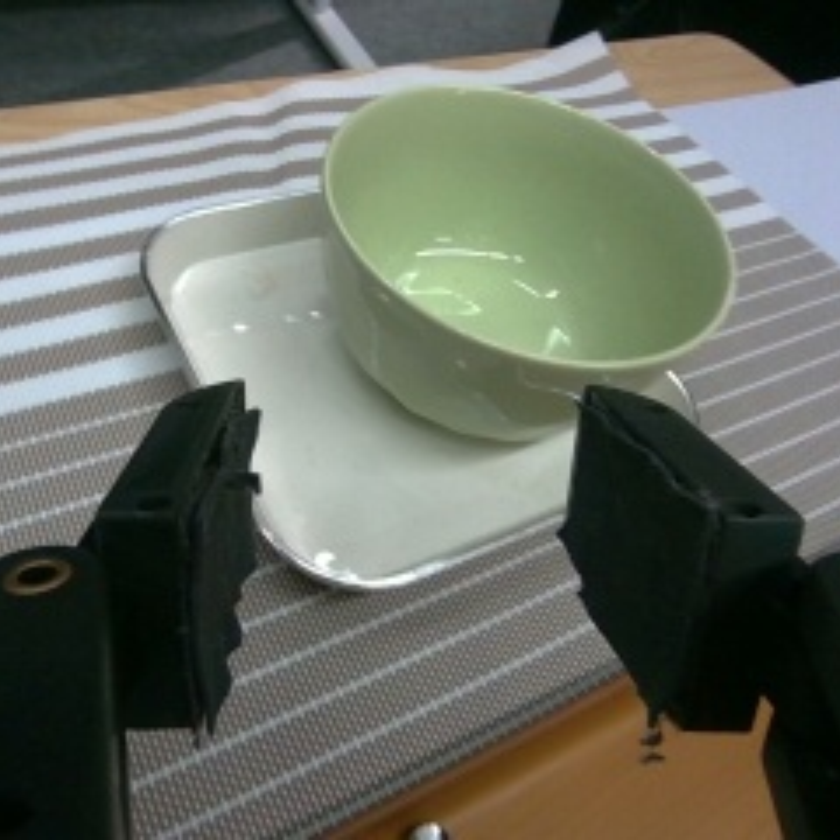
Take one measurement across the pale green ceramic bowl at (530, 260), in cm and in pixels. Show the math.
True span ≈ 11.4 cm
Edge pixels: (327, 264), (733, 264)
Span in the image = 733 - 327 = 406 px
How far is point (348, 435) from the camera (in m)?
0.237
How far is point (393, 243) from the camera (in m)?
0.260
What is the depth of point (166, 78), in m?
1.434
